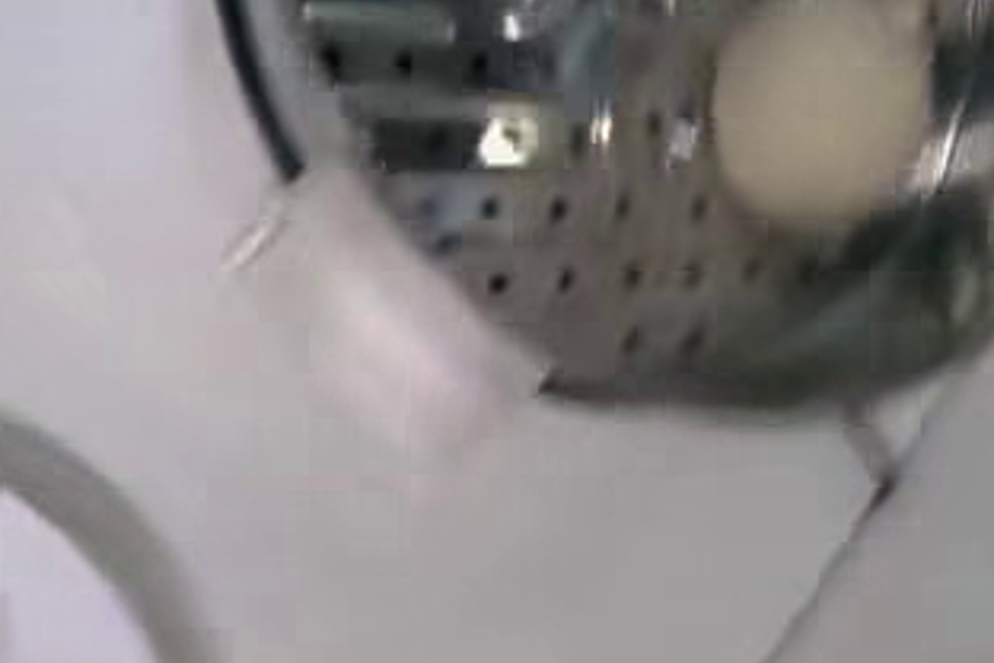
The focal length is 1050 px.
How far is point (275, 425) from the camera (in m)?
0.47
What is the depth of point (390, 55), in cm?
32.4
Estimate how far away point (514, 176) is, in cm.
33.9
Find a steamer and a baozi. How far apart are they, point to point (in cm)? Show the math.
Steamer: at (667, 218), depth ≈ 35.5 cm
Baozi: at (817, 94), depth ≈ 33.2 cm
Difference in the image plane ≈ 5.5 cm
Depth difference = 35.5 − 33.2 = 2.3 cm
Straight-line distance = √(difference in the image plane² + depth difference²) = √(5.5² + 2.3²) = 6.0 cm
